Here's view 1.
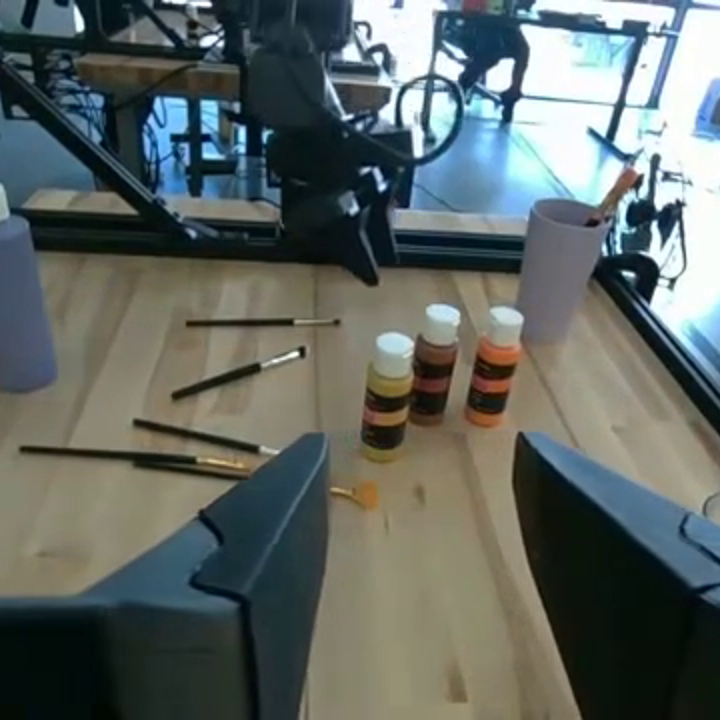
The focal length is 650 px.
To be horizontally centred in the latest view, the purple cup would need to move left.
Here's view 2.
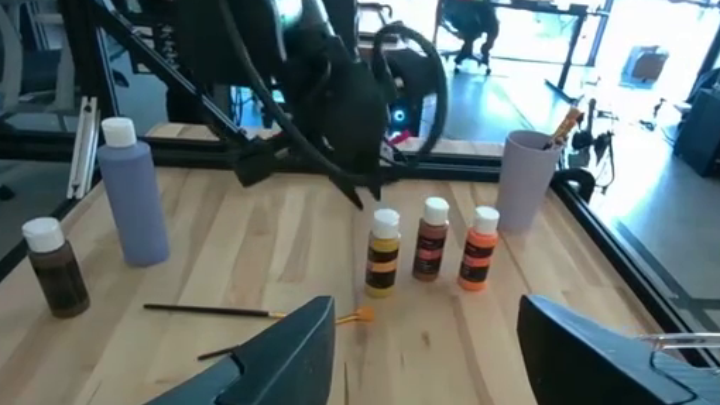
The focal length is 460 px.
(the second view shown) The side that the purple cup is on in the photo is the right.
